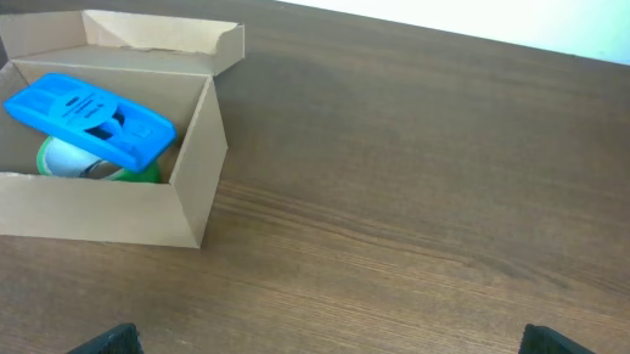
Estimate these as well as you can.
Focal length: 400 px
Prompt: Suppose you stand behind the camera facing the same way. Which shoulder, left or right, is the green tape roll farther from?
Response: right

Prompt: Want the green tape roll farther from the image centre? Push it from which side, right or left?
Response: right

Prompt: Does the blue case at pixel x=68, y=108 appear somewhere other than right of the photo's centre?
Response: yes

